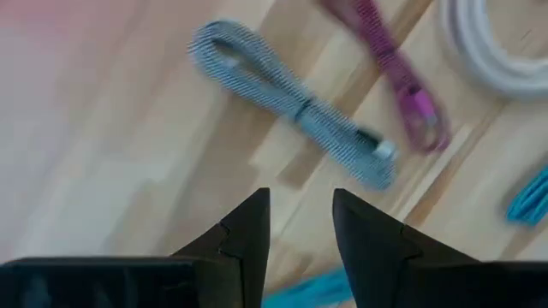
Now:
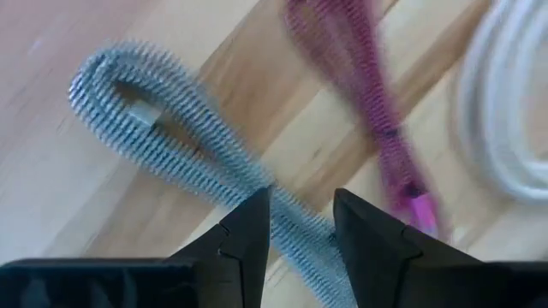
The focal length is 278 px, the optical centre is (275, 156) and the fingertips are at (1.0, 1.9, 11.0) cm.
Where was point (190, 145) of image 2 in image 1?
[259, 76]
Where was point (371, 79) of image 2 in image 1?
[370, 16]
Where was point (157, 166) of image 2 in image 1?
[241, 90]
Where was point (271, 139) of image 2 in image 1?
[309, 68]
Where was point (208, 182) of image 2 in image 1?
[273, 97]
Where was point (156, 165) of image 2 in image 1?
[240, 90]
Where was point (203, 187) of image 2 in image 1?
[269, 103]
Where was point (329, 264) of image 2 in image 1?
[361, 151]
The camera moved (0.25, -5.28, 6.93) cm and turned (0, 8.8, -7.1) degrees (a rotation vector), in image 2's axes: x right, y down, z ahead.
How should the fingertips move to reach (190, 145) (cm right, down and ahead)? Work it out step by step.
Same point in image 1: (259, 76)
Lens distortion: small
Corrected for the turn = (259, 76) rotated by (0, -8.8, 7.1) degrees = (226, 70)
Parallax in y = 70 - 145 = -75 px
Pixels from centre = 70 - 156 = -86 px
Depth = (focal length * move down - pixels from centre * move ahead) / parallax = (278 * (-5.28) - (-86) * 6.93) / (-75) = (-1467.84 - (-595.98)) / (-75) = -871.86 / (-75) = 11.6 cm
Right of the camera = (x - centre x) * depth / focal length = (190 - 275) * 11.6 / 278 = -3.5 cm
Down from the camera = (y - centre y) * depth / focal length = (145 - 156) * 11.6 / 278 = -0.5 cm
Offset = (right, down, depth) - fingertips = (-3.5, -0.5, 11.6) - (1.0, 1.9, 11.0) = (-4.5, -2.4, 0.6) cm
Between the fingers? no
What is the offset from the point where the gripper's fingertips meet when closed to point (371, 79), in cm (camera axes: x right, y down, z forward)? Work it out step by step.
Same point in image 1: (370, 16)
Lens distortion: small
Corrected for the turn = (370, 16) rotated by (0, -8.8, 7.1) degrees = (340, 32)
Parallax in y = 32 - 79 = -47 px
Pixels from centre = 32 - 156 = -124 px
Depth = (focal length * move down - pixels from centre * move ahead) / parallax = (278 * (-5.28) - (-124) * 6.93) / (-47) = (-1467.84 - (-859.32)) / (-47) = -608.52 / (-47) = 12.9 cm
Right of the camera = (x - centre x) * depth / focal length = (371 - 275) * 12.9 / 278 = 4.5 cm
Down from the camera = (y - centre y) * depth / focal length = (79 - 156) * 12.9 / 278 = -3.6 cm
Offset = (right, down, depth) - fingertips = (4.5, -3.6, 12.9) - (1.0, 1.9, 11.0) = (3.5, -5.5, 1.9) cm
Between the fingers? no
